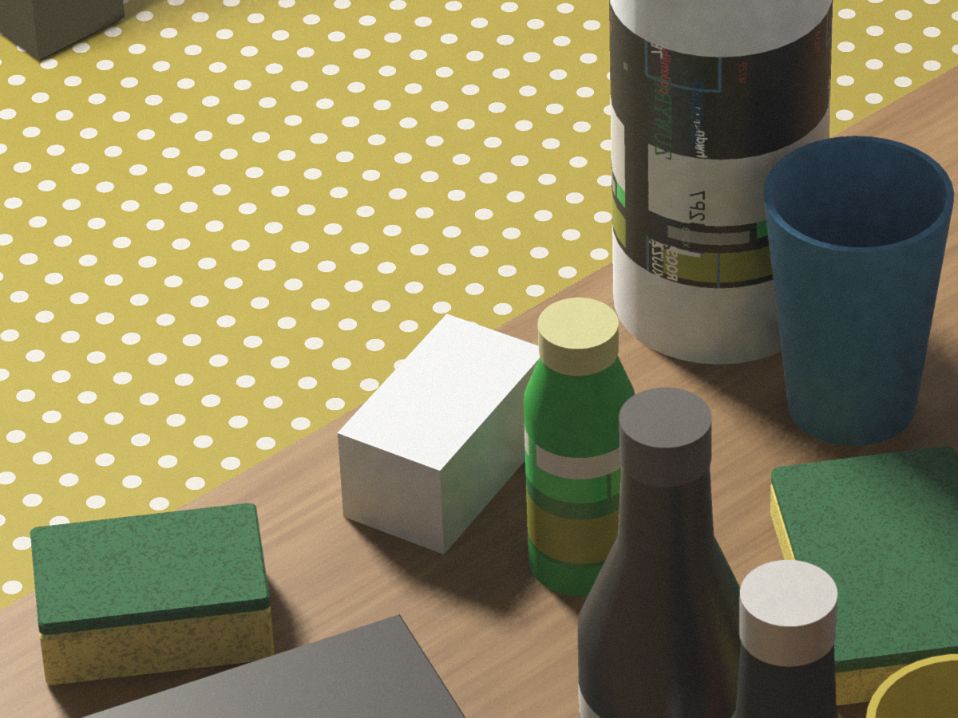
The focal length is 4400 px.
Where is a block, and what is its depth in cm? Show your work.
Position in the image: (438, 435)
Endpoints: (364, 524), (522, 341)
Span in the image = √((522 - 364)² + (524 - 341)²) = 242 px
Physical span ≈ 9.6 cm
Depth = focal length · physical span / span in the image = 4400 · 9.6 / 242 = 174.5 cm
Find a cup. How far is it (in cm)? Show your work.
Position in the image: (856, 281)
Endpoints: (851, 136), (887, 439)
Span in the image = √((887 - 851)² + (439 - 136)²) = 305 px
Physical span ≈ 12.3 cm
Depth = focal length · physical span / span in the image = 4400 · 12.3 / 305 = 177.4 cm
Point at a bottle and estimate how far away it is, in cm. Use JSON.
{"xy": [574, 443], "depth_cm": 164.6}
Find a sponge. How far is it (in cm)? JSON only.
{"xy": [877, 555], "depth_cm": 167.3}
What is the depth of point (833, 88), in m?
3.040
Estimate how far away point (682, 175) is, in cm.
174.1
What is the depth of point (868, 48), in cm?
307.5
